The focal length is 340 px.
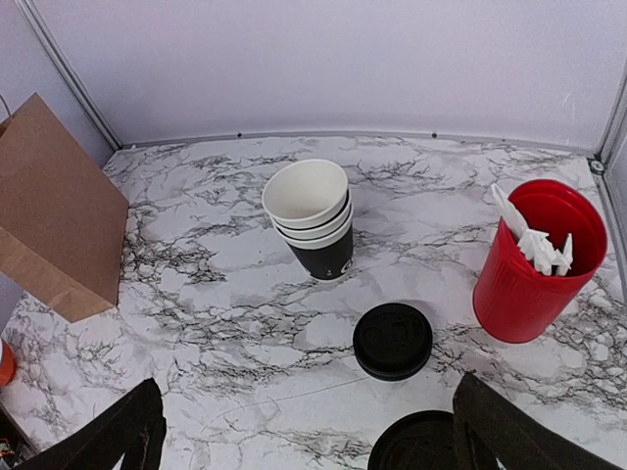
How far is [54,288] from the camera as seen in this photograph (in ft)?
1.370

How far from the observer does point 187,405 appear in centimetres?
36.8

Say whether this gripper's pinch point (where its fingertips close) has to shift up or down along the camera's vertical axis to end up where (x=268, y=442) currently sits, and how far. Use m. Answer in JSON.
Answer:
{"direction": "down", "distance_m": 0.180}

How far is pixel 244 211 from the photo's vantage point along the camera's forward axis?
0.549 meters

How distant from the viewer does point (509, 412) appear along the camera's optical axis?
67mm

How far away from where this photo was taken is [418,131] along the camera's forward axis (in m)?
0.586

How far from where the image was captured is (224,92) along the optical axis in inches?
25.42

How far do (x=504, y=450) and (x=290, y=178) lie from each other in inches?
13.05

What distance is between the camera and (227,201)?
574 mm

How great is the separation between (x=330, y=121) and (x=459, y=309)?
1.413 ft

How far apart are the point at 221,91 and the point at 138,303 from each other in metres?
0.443

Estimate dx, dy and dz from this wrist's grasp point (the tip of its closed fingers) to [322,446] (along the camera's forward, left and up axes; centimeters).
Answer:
(21.4, -1.7, -17.4)

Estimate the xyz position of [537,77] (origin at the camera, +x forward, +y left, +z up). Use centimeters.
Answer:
(41.4, -37.2, 24.7)

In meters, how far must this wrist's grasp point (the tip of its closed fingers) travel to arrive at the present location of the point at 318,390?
0.284

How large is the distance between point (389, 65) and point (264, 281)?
15.59 inches

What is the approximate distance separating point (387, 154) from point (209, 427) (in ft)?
1.604

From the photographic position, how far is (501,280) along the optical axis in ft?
0.875

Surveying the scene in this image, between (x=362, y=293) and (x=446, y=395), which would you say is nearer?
(x=446, y=395)

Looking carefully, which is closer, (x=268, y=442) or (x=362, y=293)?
(x=268, y=442)

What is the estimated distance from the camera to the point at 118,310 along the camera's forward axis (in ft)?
1.598

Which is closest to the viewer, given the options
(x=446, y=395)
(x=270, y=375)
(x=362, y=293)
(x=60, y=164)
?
(x=446, y=395)

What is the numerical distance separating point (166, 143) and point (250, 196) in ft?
1.234

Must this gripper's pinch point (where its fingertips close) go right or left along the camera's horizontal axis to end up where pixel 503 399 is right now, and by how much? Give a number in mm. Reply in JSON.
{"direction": "right", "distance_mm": 53}

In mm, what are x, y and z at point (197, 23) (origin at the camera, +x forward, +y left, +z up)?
(519, 199, 385)

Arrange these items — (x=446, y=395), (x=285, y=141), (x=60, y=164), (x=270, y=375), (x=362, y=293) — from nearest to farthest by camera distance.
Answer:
(x=446, y=395) → (x=270, y=375) → (x=362, y=293) → (x=60, y=164) → (x=285, y=141)

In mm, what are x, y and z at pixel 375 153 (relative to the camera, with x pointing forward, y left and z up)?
(559, -120, 135)

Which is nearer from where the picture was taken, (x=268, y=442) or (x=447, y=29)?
(x=268, y=442)
